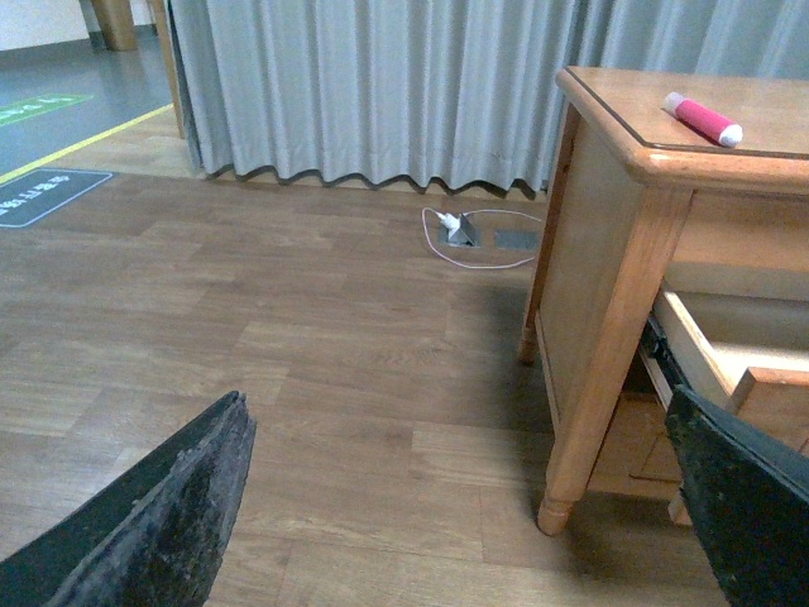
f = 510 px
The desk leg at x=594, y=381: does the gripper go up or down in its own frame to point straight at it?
Down.
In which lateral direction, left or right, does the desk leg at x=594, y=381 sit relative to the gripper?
Right.
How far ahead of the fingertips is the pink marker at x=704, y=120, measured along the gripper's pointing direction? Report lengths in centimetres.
33.6 centimetres.
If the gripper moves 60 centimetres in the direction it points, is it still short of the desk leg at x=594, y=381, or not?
No.
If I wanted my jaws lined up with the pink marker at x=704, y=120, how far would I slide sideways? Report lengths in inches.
Right by 9.0 inches.
